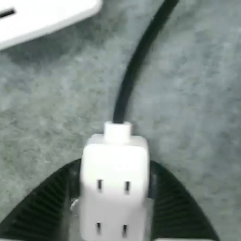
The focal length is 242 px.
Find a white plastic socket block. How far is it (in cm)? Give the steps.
Location: (115, 188)
Edges: (81, 182), (148, 184)
Apparent size = √((148 - 81)² + (184 - 182)²) = 67 px
Actual size ≈ 3.0 cm
Distance from the camera = focal length · actual size / apparent size = 242 · 3.0 / 67 = 10.8 cm
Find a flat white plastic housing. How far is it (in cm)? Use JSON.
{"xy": [17, 21], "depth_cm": 7.6}
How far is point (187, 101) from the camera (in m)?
0.108
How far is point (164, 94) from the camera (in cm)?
10.8
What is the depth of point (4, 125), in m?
0.118
